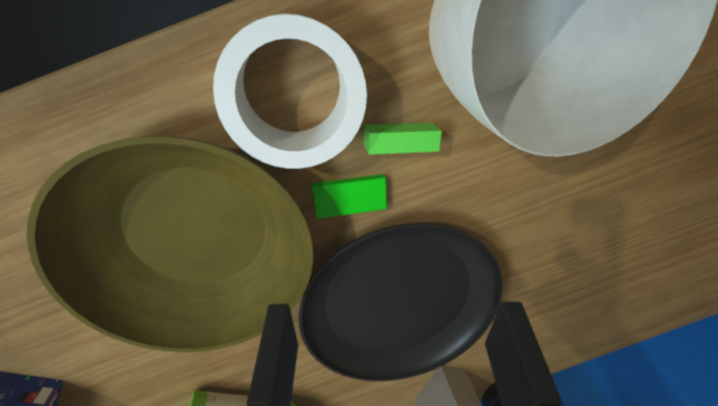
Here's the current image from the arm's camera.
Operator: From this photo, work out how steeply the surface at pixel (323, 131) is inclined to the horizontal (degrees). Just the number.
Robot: 90
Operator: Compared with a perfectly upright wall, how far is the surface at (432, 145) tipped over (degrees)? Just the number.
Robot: 90
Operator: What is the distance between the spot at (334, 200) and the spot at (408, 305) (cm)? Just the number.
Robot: 16.8
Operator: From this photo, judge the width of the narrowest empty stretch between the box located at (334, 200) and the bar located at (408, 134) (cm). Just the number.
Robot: 2.9
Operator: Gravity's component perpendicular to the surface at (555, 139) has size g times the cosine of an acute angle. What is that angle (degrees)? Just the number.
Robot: 87
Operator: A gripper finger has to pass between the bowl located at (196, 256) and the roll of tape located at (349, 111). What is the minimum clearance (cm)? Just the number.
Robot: 0.4
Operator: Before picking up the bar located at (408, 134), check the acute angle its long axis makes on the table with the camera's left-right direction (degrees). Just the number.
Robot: 1
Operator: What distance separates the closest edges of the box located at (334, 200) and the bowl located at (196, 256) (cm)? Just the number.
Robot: 2.7
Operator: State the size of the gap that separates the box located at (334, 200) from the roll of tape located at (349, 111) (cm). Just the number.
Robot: 3.6
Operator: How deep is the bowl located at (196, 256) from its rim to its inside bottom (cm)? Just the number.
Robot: 4.8
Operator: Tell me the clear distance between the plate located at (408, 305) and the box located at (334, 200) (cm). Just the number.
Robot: 1.7
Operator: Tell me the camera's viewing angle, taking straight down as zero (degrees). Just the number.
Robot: 30
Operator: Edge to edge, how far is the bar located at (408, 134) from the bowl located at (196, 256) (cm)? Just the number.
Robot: 7.2
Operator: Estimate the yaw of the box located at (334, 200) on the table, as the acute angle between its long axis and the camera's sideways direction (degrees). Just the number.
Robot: 4
